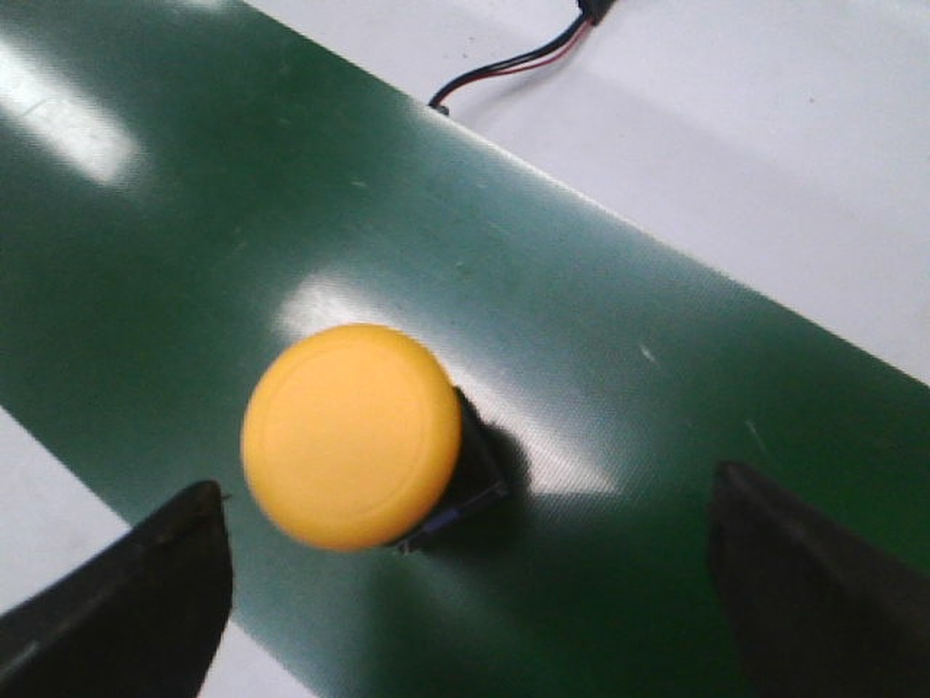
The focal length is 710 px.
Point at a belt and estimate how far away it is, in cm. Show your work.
Position in the image: (611, 423)
Edge pixels: (263, 646), (529, 171)
Size in pixels = √((529 - 263)² + (646 - 171)²) = 544 px
Physical size ≈ 14.8 cm
Distance from the camera = focal length · physical size / size in pixels = 710 · 14.8 / 544 = 19.3 cm
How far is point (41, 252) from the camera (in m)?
0.227
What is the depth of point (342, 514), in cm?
12.0
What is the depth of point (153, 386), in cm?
20.9
